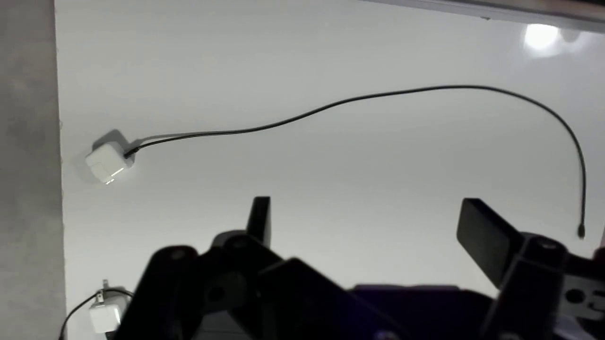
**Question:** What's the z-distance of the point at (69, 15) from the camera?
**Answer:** 18.2 inches

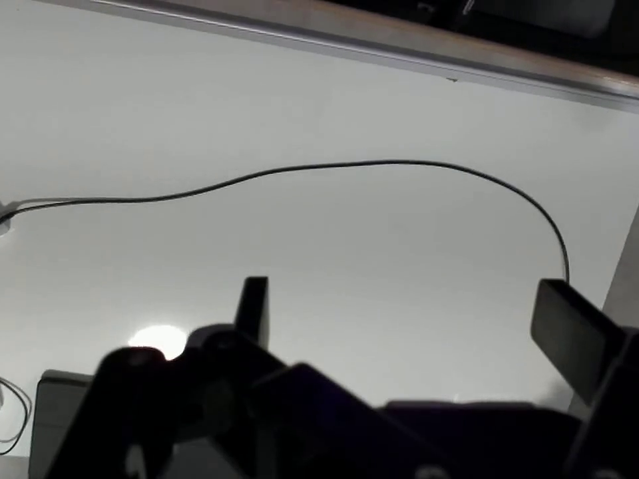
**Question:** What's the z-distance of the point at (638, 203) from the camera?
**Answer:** 26.0 inches

